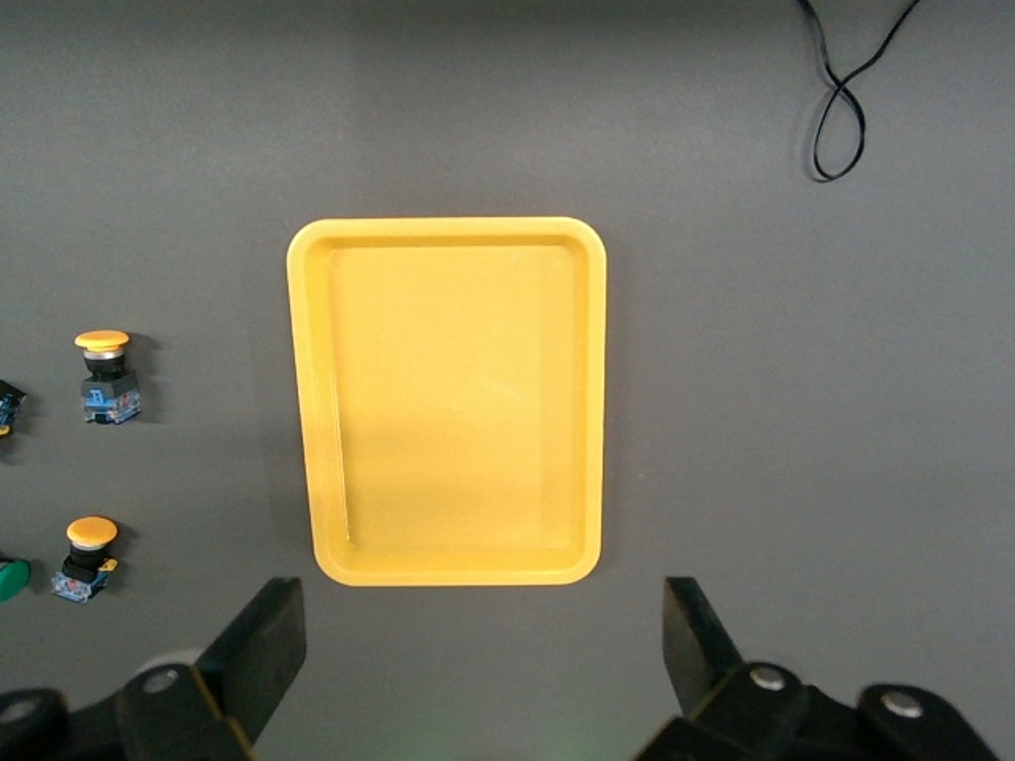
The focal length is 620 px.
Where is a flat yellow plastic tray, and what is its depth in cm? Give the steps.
Pixel: (446, 243)
Edge pixels: (447, 219), (447, 585)
Size in pixels = 585 - 219 = 366 px
Actual size ≈ 33.5 cm
Depth = focal length · actual size / size in pixels = 620 · 33.5 / 366 = 56.7 cm
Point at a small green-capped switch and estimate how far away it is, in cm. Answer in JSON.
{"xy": [10, 577], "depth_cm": 58.4}
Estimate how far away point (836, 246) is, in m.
0.53
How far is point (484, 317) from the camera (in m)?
0.54
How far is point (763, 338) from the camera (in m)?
0.55
